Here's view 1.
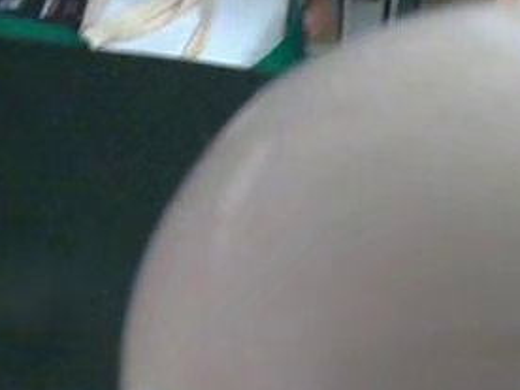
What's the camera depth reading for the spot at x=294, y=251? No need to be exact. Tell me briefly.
0.08 meters, roughly.
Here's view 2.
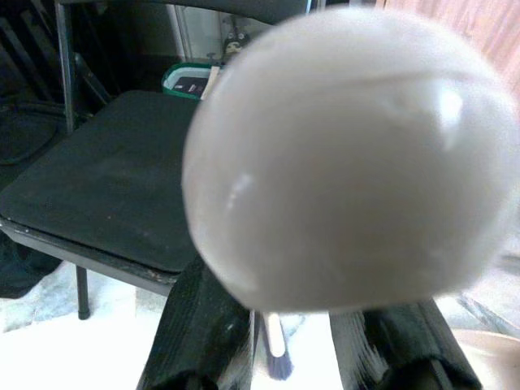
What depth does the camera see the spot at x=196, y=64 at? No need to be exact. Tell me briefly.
Depth: 1.04 meters.
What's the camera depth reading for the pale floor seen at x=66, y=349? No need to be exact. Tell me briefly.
0.77 meters or so.
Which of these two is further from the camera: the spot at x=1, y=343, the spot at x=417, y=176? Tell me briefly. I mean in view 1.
The spot at x=1, y=343 is more distant.
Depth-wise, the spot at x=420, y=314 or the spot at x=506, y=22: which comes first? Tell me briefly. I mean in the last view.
Pretty sure it's the spot at x=420, y=314.
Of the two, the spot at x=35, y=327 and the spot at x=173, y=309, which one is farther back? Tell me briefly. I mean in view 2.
Farther: the spot at x=35, y=327
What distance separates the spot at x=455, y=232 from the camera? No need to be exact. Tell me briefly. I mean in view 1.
0.07 meters, roughly.
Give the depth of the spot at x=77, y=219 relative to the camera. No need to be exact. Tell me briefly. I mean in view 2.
It's roughly 0.48 meters from the lens.
